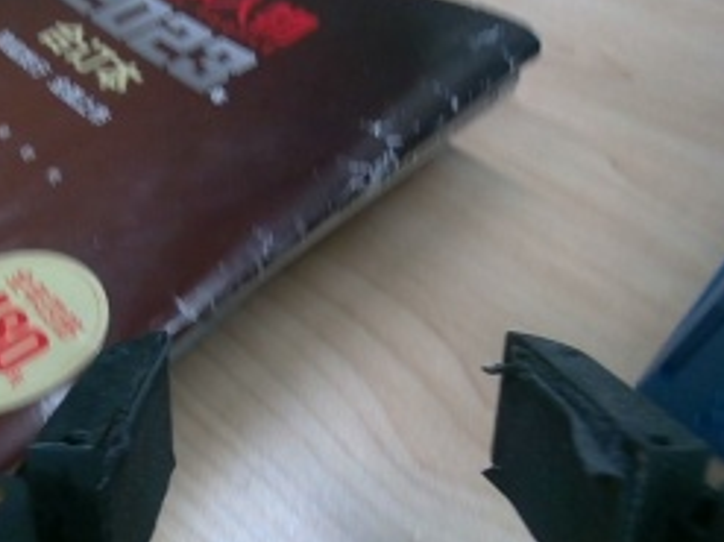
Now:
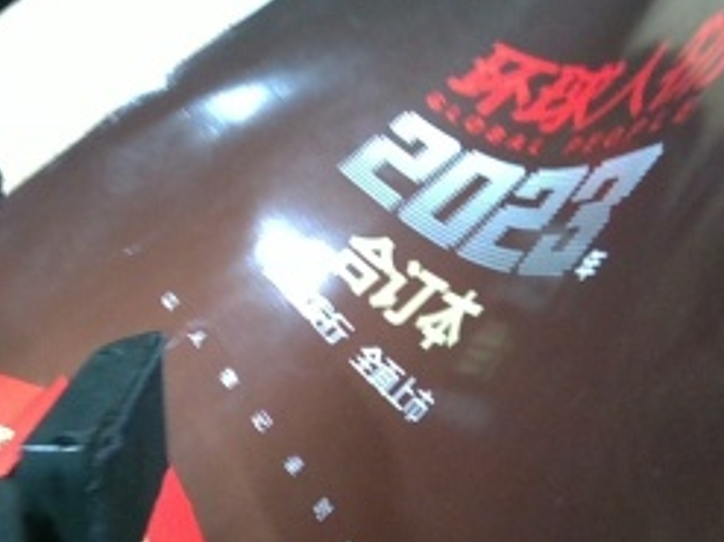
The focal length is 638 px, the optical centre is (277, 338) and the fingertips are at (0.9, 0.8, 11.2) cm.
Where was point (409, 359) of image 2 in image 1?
[91, 91]
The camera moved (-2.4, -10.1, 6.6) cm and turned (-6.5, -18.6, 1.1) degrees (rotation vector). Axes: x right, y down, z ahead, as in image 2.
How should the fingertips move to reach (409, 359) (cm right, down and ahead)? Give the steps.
Match in image 1: (91, 91)
Lens distortion: small
Without the rotation = (91, 91) rotated by (6.5, 18.6, -1.1) degrees = (294, 17)
Shift in y = 17 - 359 = -342 px
Pixels from centre = 17 - 338 = -321 px
Depth = (focal length * move down - pixels from centre * move ahead) / shift = (638 * (-10.1) - (-321) * 6.6) / (-342) = (-6443.8 - (-2118.6)) / (-342) = -4325.2 / (-342) = 12.6 cm
Right of the camera = (x - centre x) * depth / focal length = (409 - 277) * 12.6 / 638 = 2.6 cm
Down from the camera = (y - centre y) * depth / focal length = (359 - 338) * 12.6 / 638 = 0.4 cm
From the fingertips = (right, down, depth) - fingertips = (2.6, 0.4, 12.6) - (0.9, 0.8, 11.2) = (1.7, -0.4, 1.4) cm
Would closing now pinch that exact spot? maybe
